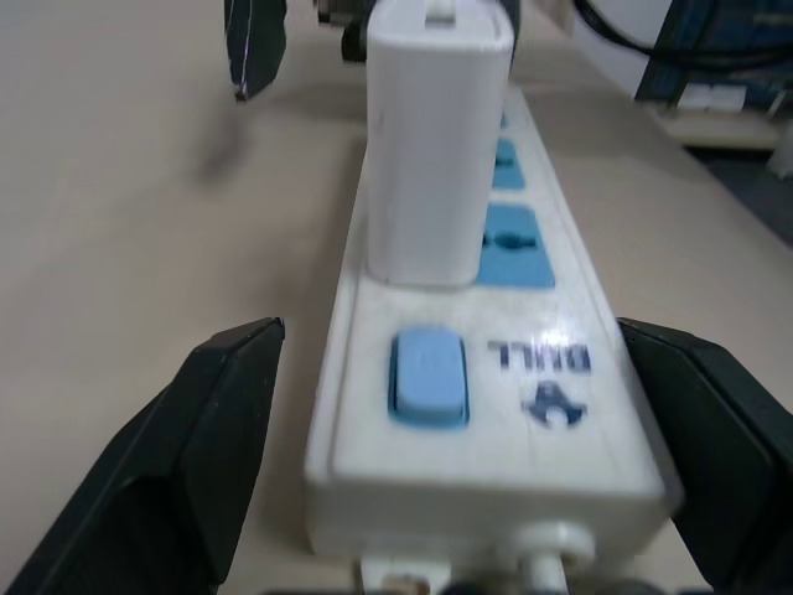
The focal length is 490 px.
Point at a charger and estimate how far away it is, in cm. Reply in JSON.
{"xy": [434, 136], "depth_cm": 8.4}
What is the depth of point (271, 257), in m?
0.158
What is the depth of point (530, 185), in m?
0.141
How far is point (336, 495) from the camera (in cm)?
7.7
